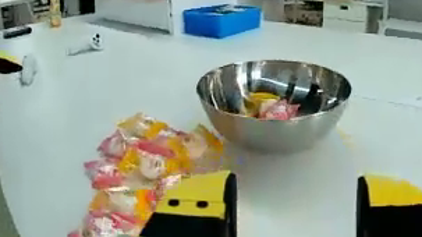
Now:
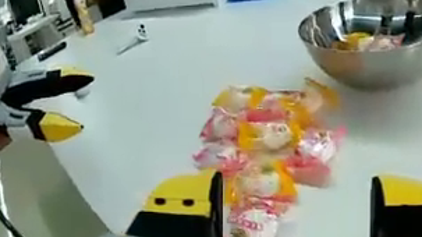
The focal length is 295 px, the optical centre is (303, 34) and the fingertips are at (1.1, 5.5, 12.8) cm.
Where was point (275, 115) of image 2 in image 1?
[159, 149]
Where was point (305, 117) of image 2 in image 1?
[184, 160]
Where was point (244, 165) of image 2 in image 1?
[118, 183]
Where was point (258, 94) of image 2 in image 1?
[156, 127]
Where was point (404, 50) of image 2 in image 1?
[287, 122]
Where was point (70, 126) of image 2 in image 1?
out of view
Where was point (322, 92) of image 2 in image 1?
[209, 141]
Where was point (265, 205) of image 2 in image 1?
[113, 219]
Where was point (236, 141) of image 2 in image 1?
[118, 162]
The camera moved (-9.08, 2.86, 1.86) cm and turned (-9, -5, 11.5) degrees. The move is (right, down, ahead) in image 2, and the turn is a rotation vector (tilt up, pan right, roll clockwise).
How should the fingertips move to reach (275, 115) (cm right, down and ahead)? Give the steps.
Same point in image 1: (159, 149)
Lens distortion: too large to triangulate
Estimated depth ≈ 33.0 cm
Right of the camera ≈ -3.3 cm
Down from the camera ≈ 9.3 cm
From the fingertips = (right, down, depth) - fingertips = (-3.3, 9.3, 33.0) - (1.1, 5.5, 12.8) = (-4.4, 3.8, 20.2) cm
If I closed now, would that point be between the fingertips? no
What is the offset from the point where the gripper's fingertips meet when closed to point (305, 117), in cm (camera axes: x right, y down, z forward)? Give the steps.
Same point in image 1: (184, 160)
Lens distortion: too large to triangulate
Estimated depth ≈ 32.5 cm
Right of the camera ≈ 0.3 cm
Down from the camera ≈ 9.4 cm
From the fingertips = (right, down, depth) - fingertips = (0.3, 9.4, 32.5) - (1.1, 5.5, 12.8) = (-0.8, 3.9, 19.7) cm
If I closed now, would that point be between the fingertips? no
